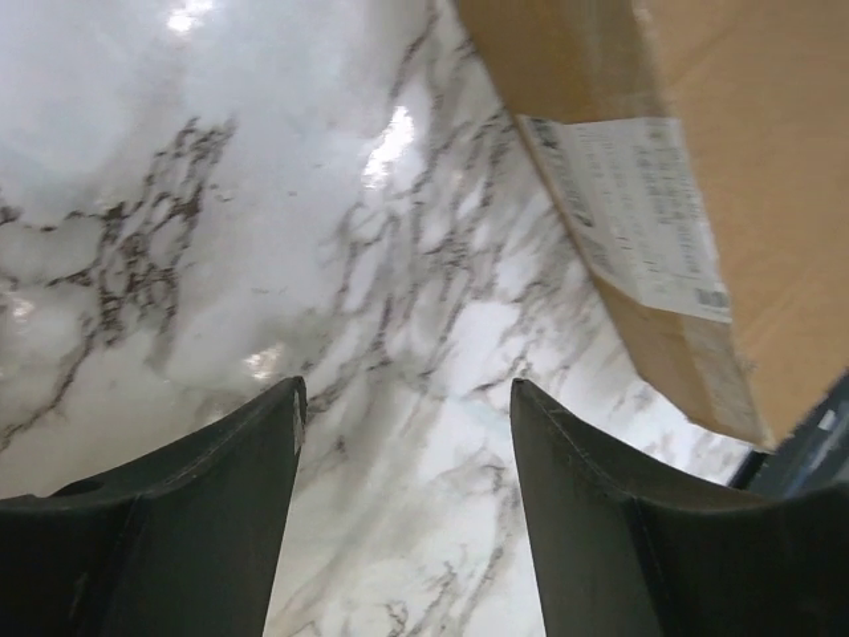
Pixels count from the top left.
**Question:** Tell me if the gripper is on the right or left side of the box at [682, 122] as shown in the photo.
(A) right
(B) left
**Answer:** (B)

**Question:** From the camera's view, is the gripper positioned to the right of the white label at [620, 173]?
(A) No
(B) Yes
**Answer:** (A)

